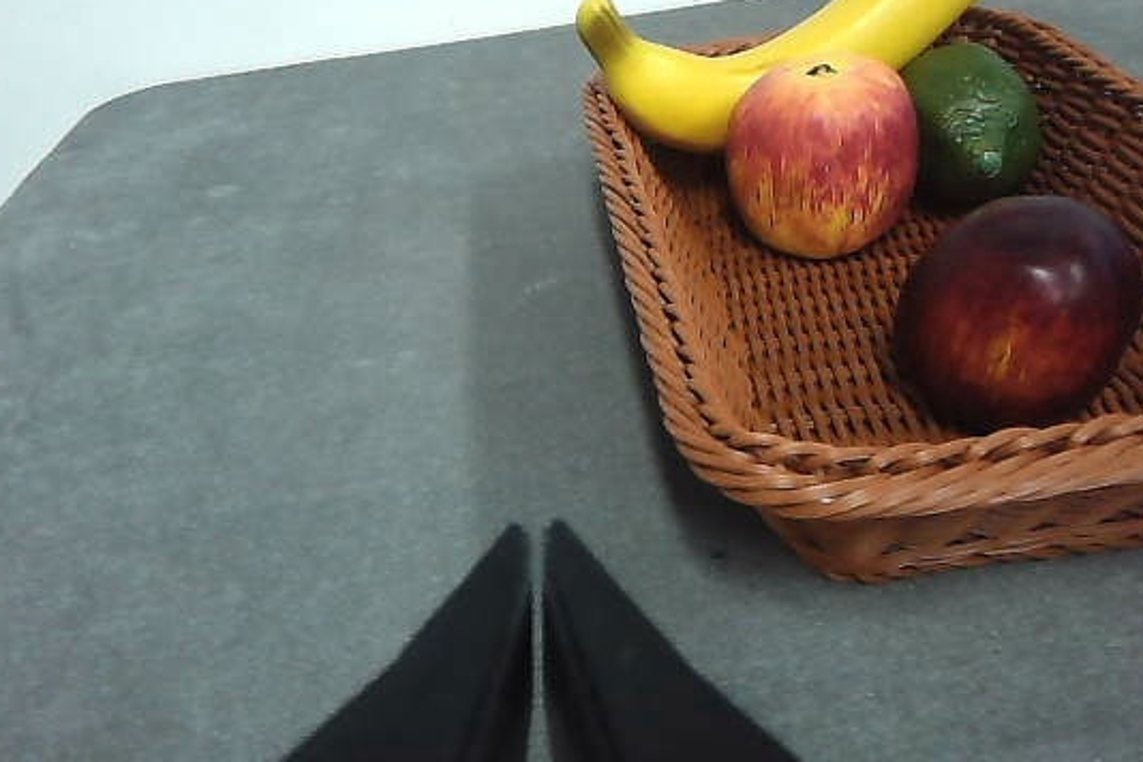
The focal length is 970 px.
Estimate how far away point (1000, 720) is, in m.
0.22
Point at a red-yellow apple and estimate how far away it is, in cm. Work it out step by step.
Position in the image: (820, 157)
Endpoints: (823, 61), (823, 257)
Apparent size = 257 - 61 = 196 px
Physical size ~ 7.2 cm
Depth = focal length * physical size / apparent size = 970 * 7.2 / 196 = 35.6 cm
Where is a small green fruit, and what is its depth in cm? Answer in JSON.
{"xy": [972, 123], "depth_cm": 36.2}
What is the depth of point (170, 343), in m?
0.41
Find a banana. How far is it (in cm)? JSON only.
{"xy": [844, 18], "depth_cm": 40.5}
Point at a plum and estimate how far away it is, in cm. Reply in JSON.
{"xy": [1019, 311], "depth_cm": 25.6}
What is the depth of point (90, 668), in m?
0.27
